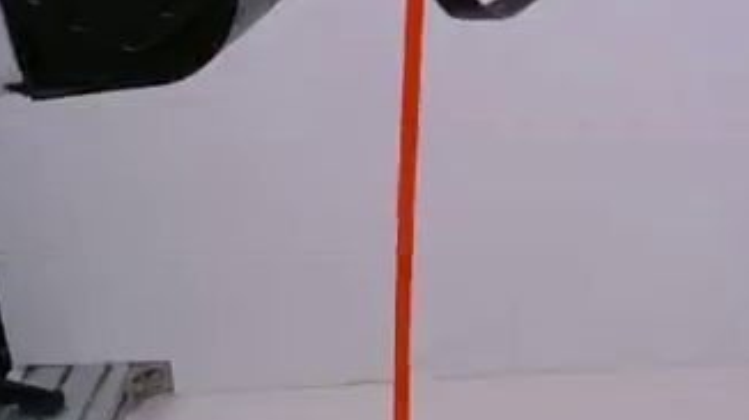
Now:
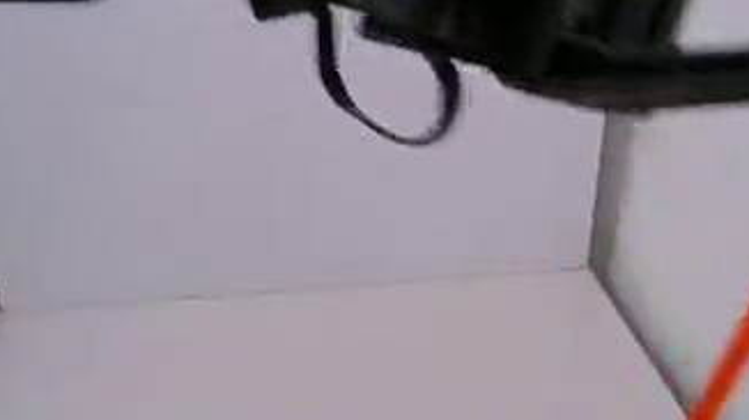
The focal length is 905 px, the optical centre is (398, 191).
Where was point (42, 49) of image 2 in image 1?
[218, 139]
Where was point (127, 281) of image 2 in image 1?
[296, 366]
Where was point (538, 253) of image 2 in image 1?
[724, 342]
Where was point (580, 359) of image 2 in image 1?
out of view
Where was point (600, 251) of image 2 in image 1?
out of view
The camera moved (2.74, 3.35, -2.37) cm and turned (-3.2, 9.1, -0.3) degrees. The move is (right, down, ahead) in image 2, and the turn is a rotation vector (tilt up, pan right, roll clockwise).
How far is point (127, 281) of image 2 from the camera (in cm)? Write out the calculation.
Same point in image 1: (296, 366)
Lens distortion: small
With the camera's turn undone = (296, 366) rotated by (3.2, -9.1, 0.3) degrees = (147, 318)
Parallax in y = 318 - 281 = 37 px
Pixels from centre = 318 - 191 = 127 px
Depth = (focal length · move down - pixels from centre · move ahead) / parallax = (905 · 3.35 - 127 · (-2.37)) / 37 = (3031.75 - (-300.99)) / 37 = 3332.74 / 37 = 90.1 cm
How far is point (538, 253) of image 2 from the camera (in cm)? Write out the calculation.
Same point in image 1: (724, 342)
Lens distortion: small
With the camera's turn undone = (724, 342) rotated by (3.2, -9.1, 0.3) degrees = (567, 286)
Parallax in y = 286 - 253 = 33 px
Pixels from centre = 286 - 191 = 95 px
Depth = (focal length · move down - pixels from centre · move ahead) / parallax = (905 · 3.35 - 95 · (-2.37)) / 33 = (3031.75 - (-225.15)) / 33 = 3256.9 / 33 = 98.7 cm
